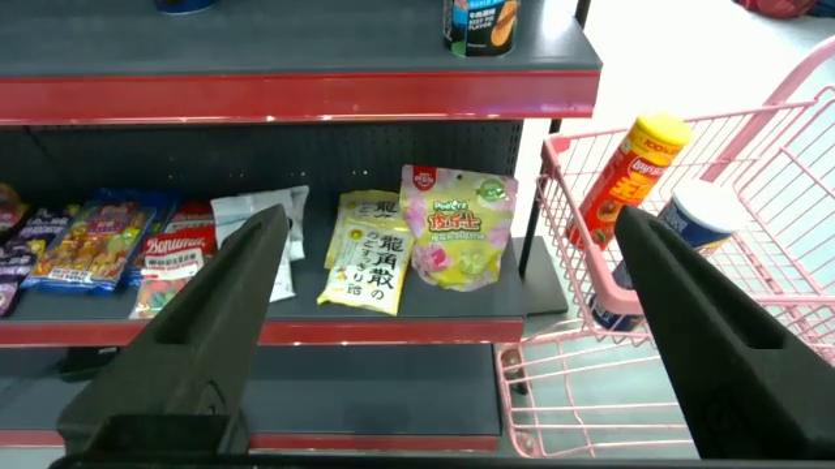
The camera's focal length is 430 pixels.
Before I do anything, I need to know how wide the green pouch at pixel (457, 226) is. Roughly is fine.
about 15 cm
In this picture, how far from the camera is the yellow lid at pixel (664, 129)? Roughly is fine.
about 50 cm
